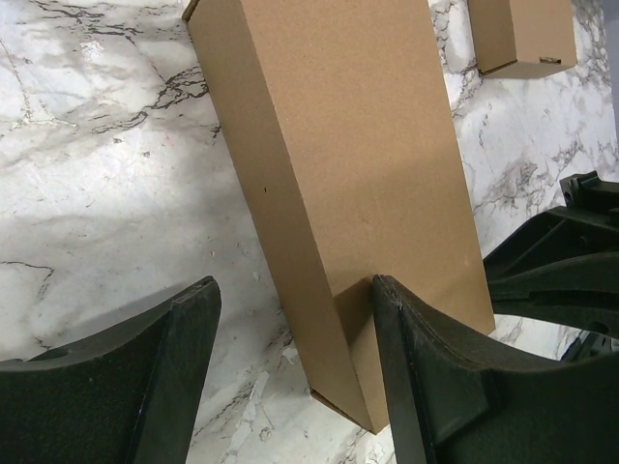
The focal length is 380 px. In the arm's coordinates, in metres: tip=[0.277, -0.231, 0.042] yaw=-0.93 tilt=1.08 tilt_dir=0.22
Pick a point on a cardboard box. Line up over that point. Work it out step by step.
Cardboard box: at (327, 87)
Where the gripper would land: (294, 284)
Gap right in the picture ~ 0.000 m
Gap up in the picture ~ 0.071 m
Picture right, in the arm's axes = (cos(yaw), sin(yaw)) = (cos(-0.93), sin(-0.93)) = (0.598, -0.802)
Picture up, in the arm's axes = (-sin(yaw), cos(yaw)) = (0.802, 0.598)
Move = gap right * picture right + gap up * picture up = 0.000 * (0.598, -0.802) + 0.071 * (0.802, 0.598) = (0.057, 0.042) m
Goal = tip + move = (0.277, -0.231) + (0.057, 0.042) = (0.334, -0.189) m
Length of the move = sqrt(0.057**2 + 0.042**2) = 0.071 m
Lined up already (within 0.02 m)? 0.071 >= 0.02, so no
